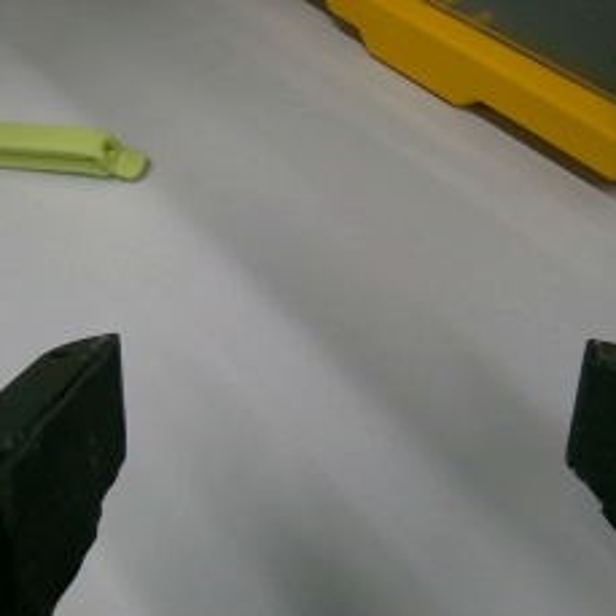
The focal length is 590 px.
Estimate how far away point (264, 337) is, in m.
0.174
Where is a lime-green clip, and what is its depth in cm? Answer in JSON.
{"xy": [55, 149], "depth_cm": 20.4}
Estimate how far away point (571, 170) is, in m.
0.214
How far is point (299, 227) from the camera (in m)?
0.199
